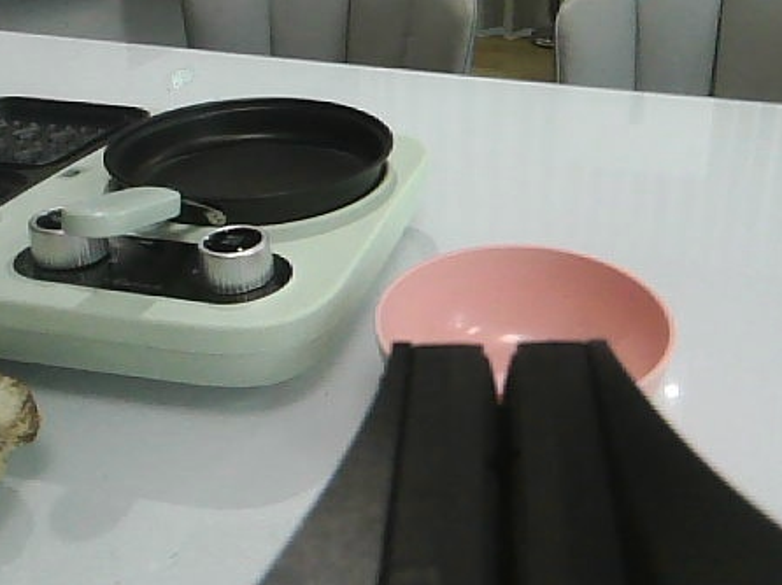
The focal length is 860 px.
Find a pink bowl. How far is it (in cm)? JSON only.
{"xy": [498, 298], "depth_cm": 43.6}
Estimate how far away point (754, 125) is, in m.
0.81
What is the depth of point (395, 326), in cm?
38.2
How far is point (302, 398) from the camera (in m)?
0.42
